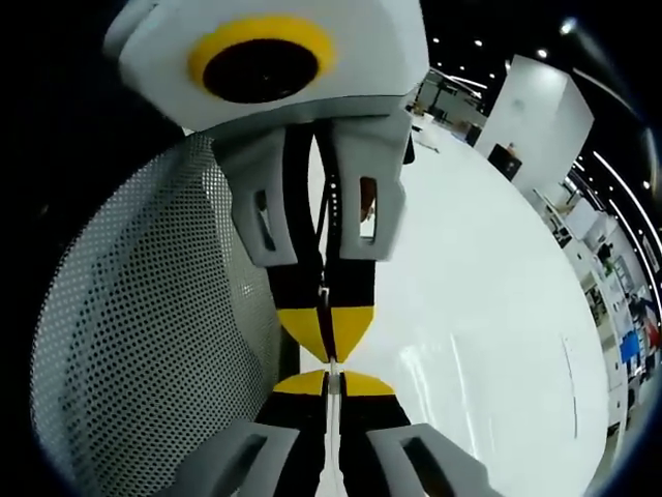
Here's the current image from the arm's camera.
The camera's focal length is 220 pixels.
Which of point 286,349 and point 345,178 is at the front, depth-wise?
Answer:
Point 345,178
Are the camera and point 378,178 more than 0.05 m apart? Write 1 for yes and 0 for no.
Answer:
1
Work out how far point 494,381 is from the camera's viewpoint. Use m.
Answer:
0.196 m
Estimate the distance between the camera and point 457,114. Use m.
Answer:
3.460 m
Give the depth of point 319,316 relative to the camera. Use m.
Answer:
0.103 m
How far do you reckon point 378,178 is from point 345,178, in m?
Answer:
0.012 m
Let me know the depth of point 377,236. Use m.
Answer:
0.086 m
